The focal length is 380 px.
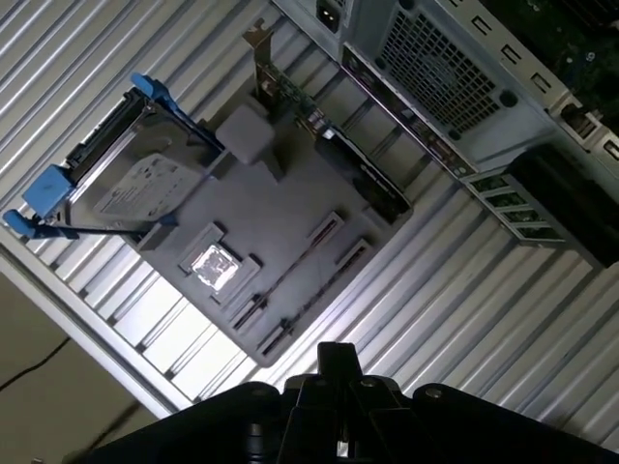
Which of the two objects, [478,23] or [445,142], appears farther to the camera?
[445,142]

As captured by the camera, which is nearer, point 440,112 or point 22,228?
point 22,228

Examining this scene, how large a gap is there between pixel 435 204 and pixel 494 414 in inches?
11.75

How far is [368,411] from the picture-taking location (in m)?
0.097

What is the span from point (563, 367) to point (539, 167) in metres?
0.256

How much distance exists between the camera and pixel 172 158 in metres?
0.282

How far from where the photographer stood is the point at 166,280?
1.216 ft

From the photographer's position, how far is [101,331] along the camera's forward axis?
379 millimetres

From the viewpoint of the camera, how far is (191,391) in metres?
0.380

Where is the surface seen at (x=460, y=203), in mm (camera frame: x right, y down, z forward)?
(148, -32, 374)

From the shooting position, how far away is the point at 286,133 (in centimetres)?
36.5

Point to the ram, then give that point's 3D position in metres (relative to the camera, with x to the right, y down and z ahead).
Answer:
(371,184), at (0.048, -0.040, 0.298)

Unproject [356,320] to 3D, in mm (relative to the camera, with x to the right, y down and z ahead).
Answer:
(46, 83, 376)

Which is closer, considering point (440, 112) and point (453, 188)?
point (440, 112)

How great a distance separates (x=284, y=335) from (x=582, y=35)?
1.307ft

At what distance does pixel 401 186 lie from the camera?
1.224 ft

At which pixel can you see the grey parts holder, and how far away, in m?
(280, 208), 0.366 m

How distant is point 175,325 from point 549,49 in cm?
45.0

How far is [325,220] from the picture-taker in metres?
0.351
